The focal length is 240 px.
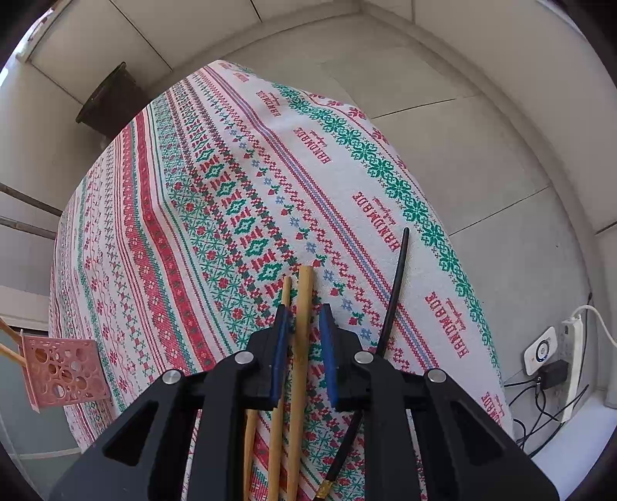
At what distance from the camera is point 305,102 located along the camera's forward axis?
18.0cm

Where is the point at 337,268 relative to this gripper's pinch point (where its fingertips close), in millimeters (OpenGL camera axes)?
(17, 29, -1)

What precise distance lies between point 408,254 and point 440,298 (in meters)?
0.030

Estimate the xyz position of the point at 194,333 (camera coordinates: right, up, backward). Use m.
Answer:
(-0.075, -0.054, -0.144)

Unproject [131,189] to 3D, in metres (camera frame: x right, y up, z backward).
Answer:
(-0.179, 0.068, -0.192)

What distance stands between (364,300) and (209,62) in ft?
3.548

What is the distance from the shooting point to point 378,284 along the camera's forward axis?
4.83 inches

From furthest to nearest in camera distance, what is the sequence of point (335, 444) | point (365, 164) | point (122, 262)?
1. point (122, 262)
2. point (365, 164)
3. point (335, 444)

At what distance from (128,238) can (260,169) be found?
13.9 cm

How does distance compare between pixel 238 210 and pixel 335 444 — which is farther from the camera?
pixel 238 210

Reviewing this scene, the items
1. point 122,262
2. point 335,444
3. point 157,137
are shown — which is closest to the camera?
point 335,444

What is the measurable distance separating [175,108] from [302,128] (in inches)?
6.96

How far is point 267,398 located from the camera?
6.5 centimetres

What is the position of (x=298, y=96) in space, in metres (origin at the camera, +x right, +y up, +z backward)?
(-0.006, 0.143, -0.181)

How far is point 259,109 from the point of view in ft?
0.563

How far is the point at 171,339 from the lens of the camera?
5.83 inches

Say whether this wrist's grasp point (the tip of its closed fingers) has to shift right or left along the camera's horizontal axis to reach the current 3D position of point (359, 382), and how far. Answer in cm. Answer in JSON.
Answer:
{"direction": "right", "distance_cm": 1.7}

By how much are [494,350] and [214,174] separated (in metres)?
0.226

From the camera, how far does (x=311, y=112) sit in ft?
0.551

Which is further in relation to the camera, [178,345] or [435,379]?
[178,345]

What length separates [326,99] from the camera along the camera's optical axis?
0.182m

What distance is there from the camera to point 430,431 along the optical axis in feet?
0.161

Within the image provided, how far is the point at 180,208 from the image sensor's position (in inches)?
6.44

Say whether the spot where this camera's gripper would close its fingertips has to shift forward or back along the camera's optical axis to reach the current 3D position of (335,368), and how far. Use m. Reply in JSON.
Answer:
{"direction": "back", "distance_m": 0.054}

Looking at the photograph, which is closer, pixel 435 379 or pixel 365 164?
pixel 435 379

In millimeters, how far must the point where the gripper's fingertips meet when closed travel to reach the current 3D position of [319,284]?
21
